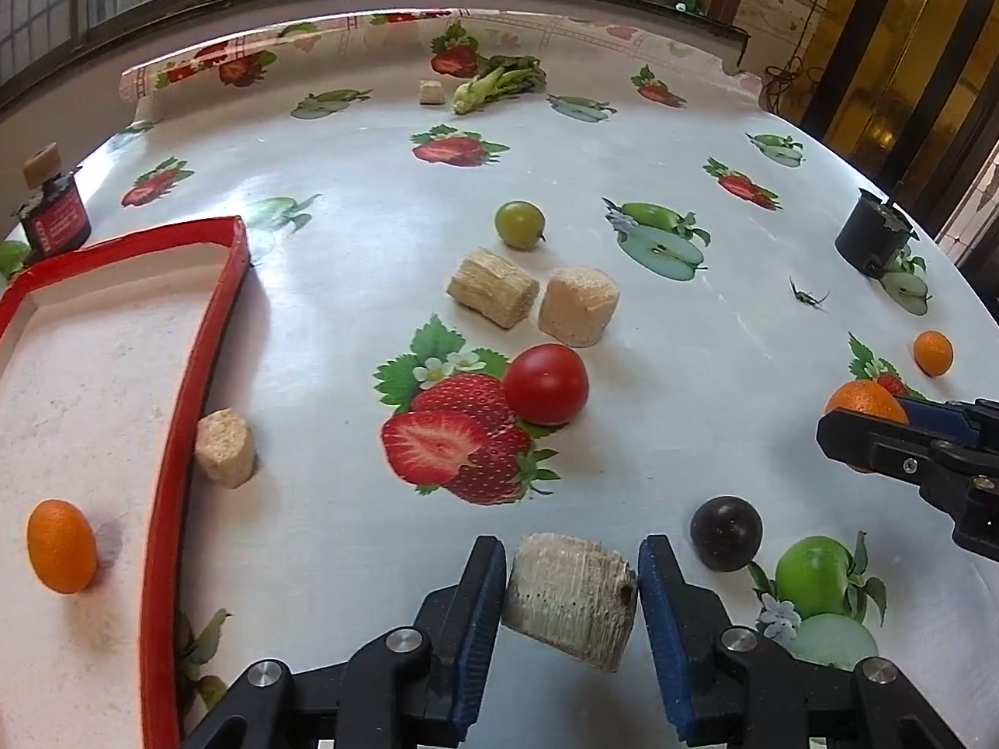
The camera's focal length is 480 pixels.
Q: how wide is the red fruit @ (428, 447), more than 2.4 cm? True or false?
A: true
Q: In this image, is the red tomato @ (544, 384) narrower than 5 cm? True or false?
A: true
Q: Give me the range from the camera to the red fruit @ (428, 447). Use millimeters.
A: roughly 176 mm
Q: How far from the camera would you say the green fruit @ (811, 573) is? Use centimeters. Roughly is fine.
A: roughly 18 cm
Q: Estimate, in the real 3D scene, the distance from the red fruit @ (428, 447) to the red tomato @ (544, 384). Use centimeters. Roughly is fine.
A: roughly 5 cm
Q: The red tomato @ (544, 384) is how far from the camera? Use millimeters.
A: roughly 176 mm
